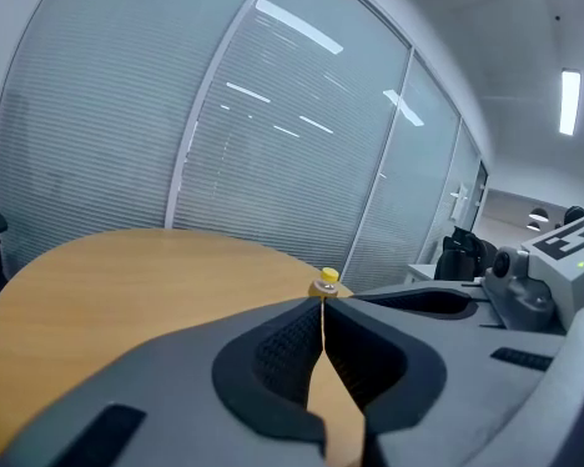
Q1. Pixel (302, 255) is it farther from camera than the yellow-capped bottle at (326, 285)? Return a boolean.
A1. true

